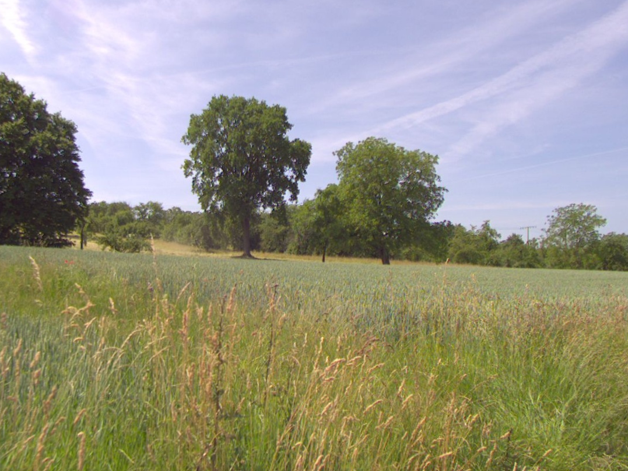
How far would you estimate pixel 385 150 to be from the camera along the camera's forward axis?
6771 centimetres

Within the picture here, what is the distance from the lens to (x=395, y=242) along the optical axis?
6975 centimetres

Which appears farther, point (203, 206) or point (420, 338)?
point (203, 206)

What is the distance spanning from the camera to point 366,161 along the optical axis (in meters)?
69.0

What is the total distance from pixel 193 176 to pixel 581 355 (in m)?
70.5

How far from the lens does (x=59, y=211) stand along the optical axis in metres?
42.1

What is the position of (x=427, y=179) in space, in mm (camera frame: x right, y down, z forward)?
(12890, -6110, 70894)

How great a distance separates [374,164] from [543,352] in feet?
210

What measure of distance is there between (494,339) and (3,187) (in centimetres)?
3850

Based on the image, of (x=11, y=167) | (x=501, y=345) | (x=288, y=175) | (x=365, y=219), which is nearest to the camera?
(x=501, y=345)

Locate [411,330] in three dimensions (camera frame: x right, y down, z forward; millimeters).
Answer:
(1060, 1024, 6660)

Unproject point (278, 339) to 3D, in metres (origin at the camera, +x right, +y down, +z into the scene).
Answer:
(-0.37, 1.03, 5.97)

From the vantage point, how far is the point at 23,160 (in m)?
36.9

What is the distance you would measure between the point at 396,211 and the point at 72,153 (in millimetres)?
37849

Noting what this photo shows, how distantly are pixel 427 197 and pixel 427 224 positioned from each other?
386 cm

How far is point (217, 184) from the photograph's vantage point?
260ft

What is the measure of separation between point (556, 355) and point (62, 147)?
39004mm

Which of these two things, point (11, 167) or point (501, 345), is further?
point (11, 167)

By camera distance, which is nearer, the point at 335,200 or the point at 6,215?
the point at 6,215

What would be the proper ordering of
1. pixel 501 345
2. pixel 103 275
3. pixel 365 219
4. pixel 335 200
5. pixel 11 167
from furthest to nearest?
pixel 335 200 > pixel 365 219 > pixel 11 167 > pixel 103 275 > pixel 501 345

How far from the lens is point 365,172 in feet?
234

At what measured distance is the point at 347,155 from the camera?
241 ft

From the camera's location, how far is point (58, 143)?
39.0 m
